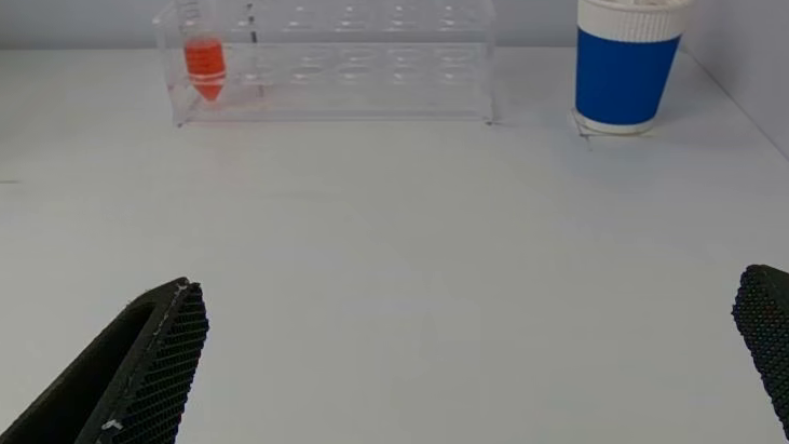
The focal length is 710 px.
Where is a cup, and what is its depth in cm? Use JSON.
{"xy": [629, 31], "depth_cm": 44.9}
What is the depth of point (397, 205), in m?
0.427
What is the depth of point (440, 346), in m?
0.327
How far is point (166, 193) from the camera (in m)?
0.438
